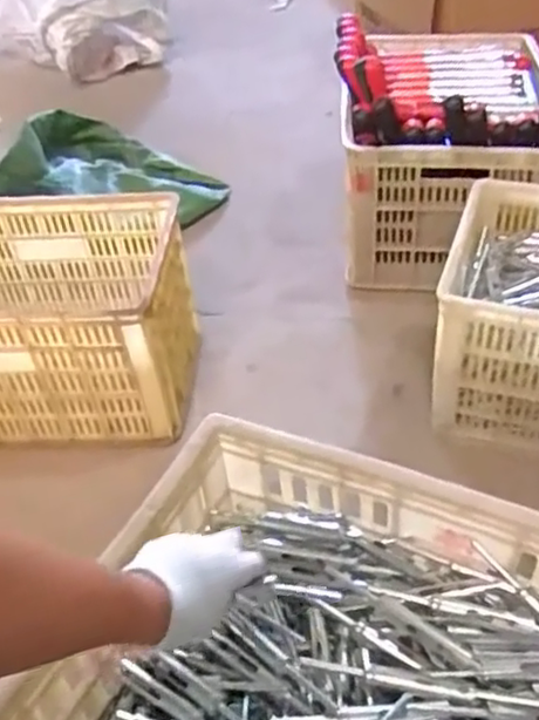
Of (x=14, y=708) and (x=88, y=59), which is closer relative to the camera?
(x=14, y=708)

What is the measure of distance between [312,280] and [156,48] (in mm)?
1127

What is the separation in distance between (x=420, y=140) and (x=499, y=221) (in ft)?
0.650

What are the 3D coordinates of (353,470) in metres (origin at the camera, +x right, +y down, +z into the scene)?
(0.078, 0.103, 0.678)

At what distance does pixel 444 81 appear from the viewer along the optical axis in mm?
1291

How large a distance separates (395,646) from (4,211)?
0.904m

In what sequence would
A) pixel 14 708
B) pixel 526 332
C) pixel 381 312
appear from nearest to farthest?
pixel 14 708 < pixel 526 332 < pixel 381 312

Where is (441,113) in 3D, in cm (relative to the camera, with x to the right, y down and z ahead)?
(28.2, -40.4, 120.4)

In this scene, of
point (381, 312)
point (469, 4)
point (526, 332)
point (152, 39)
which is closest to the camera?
point (526, 332)

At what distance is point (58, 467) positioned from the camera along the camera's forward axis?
43.91 inches

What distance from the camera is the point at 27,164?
59.81 inches

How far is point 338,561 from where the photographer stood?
2.260ft

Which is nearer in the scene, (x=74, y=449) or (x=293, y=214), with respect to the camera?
(x=74, y=449)

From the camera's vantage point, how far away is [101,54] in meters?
2.086

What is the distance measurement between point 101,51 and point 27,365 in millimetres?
1373

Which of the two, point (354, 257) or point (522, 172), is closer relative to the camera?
point (522, 172)

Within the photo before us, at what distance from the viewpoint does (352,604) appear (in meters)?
0.659

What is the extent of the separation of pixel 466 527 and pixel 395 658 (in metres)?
0.128

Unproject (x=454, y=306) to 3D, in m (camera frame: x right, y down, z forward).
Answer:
(0.228, -0.066, 0.902)

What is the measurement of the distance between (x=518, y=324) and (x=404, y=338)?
1.095ft

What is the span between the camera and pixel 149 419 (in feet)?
3.554

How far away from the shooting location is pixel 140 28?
6.711 feet

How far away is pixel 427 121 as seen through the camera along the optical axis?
47.65 inches
